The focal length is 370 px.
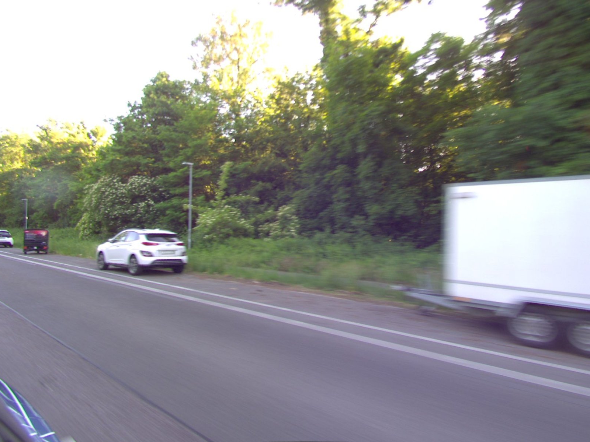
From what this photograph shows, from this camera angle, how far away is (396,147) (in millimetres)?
20533

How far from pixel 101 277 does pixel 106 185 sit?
59.4 feet

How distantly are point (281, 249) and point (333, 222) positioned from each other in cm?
460

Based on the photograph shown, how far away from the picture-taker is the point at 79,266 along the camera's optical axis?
1655 centimetres

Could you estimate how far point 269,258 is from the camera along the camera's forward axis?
54.8 ft

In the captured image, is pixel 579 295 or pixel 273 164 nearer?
pixel 579 295

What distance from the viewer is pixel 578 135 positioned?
341 inches

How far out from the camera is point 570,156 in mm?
9329

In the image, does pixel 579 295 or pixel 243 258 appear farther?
pixel 243 258

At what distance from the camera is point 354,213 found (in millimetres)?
20089

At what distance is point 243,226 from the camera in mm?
21519

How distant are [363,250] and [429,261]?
10.5ft

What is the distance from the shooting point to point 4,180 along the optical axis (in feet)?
204

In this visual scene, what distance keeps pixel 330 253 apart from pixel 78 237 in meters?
31.4

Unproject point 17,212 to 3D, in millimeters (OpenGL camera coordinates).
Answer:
(-43654, 1306, -59803)

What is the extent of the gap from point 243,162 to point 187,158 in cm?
454

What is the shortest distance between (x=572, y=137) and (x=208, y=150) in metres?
22.8

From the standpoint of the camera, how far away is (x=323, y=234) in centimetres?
2066

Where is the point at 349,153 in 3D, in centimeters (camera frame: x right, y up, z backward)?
(295, 354, -1981)

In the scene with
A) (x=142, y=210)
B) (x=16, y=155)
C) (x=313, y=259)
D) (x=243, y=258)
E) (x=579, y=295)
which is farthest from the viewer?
(x=16, y=155)

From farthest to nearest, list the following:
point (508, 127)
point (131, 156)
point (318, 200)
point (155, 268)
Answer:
point (131, 156), point (318, 200), point (155, 268), point (508, 127)

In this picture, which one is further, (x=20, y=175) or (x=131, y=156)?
(x=20, y=175)

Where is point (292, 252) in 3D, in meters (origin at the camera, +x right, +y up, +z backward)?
(-0.08, -1.41, -16.71)
